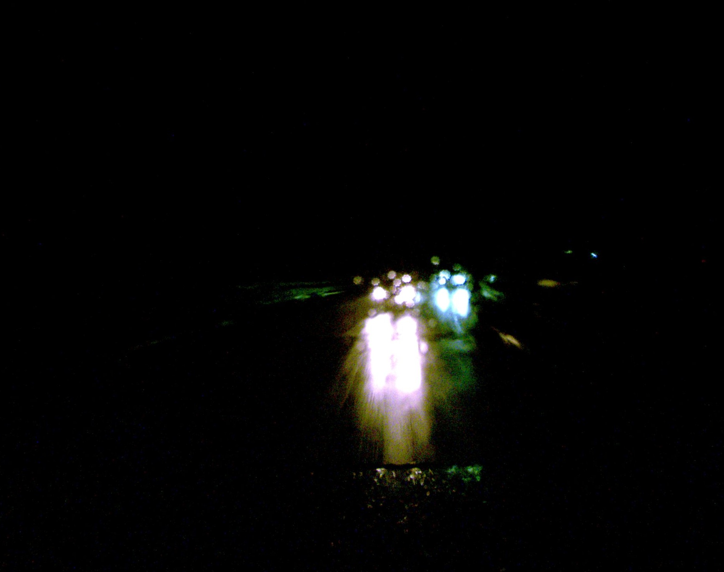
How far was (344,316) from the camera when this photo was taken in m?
14.6

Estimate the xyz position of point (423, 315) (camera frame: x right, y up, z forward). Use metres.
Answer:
(2.31, -1.10, 14.28)

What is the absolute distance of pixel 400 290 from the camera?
1663 cm

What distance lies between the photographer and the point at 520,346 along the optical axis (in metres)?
7.89

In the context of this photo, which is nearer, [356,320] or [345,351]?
[345,351]

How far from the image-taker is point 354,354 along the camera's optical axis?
7.80 m

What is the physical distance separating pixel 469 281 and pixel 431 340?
26320 millimetres

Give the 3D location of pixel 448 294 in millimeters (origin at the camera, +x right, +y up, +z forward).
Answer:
(5237, -518, 22908)

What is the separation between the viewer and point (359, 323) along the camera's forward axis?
1249 cm

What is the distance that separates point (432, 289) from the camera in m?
27.0

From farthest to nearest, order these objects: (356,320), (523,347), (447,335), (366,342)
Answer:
(356,320), (447,335), (366,342), (523,347)

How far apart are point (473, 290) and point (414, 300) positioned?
1034 cm

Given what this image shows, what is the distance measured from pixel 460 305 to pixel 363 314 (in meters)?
4.99

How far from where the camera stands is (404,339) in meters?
9.61

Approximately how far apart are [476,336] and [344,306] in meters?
9.89

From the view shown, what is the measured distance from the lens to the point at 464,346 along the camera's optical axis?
27.9ft

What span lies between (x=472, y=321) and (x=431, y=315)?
216 cm

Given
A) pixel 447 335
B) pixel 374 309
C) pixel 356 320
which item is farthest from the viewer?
pixel 374 309

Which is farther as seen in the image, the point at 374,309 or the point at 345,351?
the point at 374,309

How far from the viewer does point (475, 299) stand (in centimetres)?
1878

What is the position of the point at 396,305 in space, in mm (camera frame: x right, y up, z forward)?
(1614, -910, 17507)

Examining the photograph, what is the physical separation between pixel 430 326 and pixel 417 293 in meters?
5.41

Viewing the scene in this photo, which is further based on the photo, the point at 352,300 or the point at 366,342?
the point at 352,300
